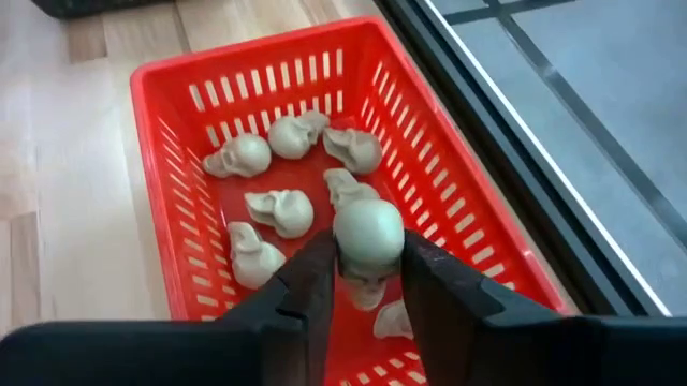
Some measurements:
1. So how far away from us is the spot at (178, 108) in this picture?
[A] 6.2 in [B] 2.1 in [C] 1.2 in [D] 3.6 in
A
2. What's the camera's distance to the spot at (427, 233)?
[A] 13.8 in [B] 6.6 in
B
3. Which is the more distant of the spot at (183, 277) and the spot at (458, 130)?
[A] the spot at (458, 130) [B] the spot at (183, 277)
A
4. Order the spot at (363, 148) and the spot at (221, 261) by distance to the camera: which is closest?
[A] the spot at (221, 261) [B] the spot at (363, 148)
A
5. Tell me the distance from the camera to the spot at (351, 242).
[A] 1.9 in [B] 2.7 in [C] 3.8 in [D] 1.4 in
C
